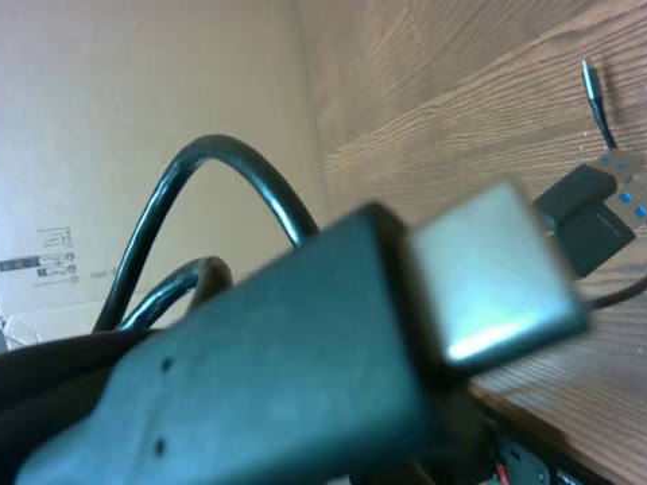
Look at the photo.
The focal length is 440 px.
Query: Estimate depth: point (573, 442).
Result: 14.8 inches
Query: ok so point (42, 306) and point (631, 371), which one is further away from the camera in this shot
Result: Point (42, 306)
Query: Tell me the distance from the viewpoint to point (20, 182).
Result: 32.0 inches
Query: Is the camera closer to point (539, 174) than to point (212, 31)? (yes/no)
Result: Yes
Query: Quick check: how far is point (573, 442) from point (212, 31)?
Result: 35.8 inches
